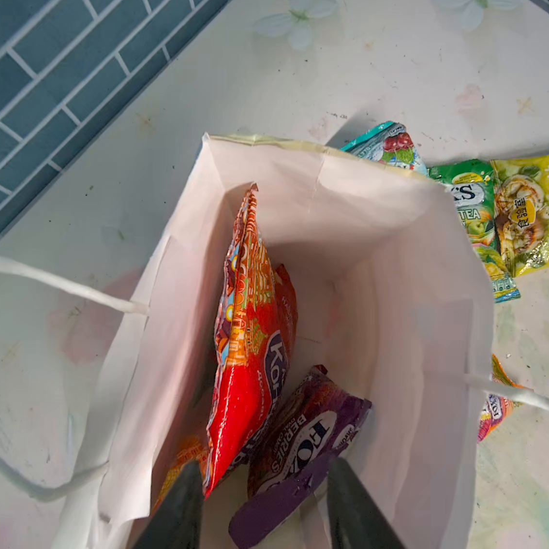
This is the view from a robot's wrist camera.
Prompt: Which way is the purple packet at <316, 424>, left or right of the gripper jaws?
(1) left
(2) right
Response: (2) right

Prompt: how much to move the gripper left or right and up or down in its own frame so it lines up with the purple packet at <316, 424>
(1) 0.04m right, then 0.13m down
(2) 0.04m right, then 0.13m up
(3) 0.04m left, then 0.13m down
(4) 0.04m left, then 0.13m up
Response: (1) 0.04m right, then 0.13m down

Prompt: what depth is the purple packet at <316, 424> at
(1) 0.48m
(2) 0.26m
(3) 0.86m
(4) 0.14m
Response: (2) 0.26m

